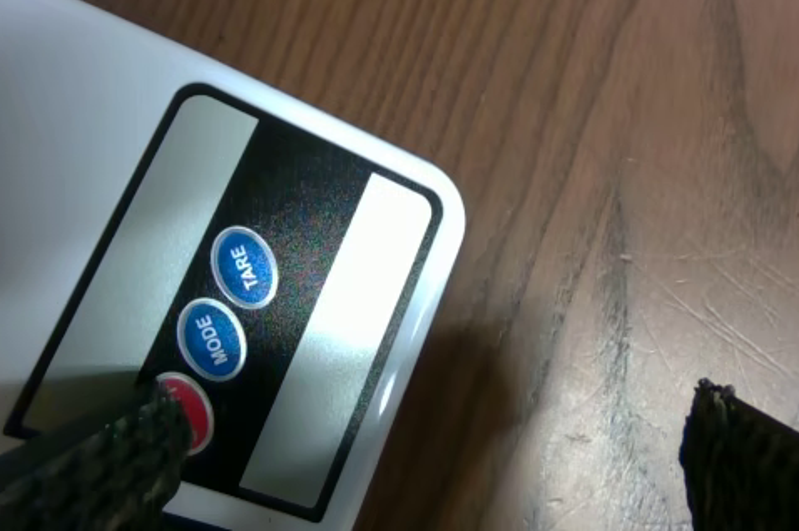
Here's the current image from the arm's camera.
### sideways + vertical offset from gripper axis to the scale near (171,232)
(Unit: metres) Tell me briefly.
Move the gripper 0.05 m left and 0.03 m up.

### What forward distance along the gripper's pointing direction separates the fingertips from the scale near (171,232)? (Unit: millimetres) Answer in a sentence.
The gripper's remaining advance to be level with the scale near (171,232) is 17 mm.

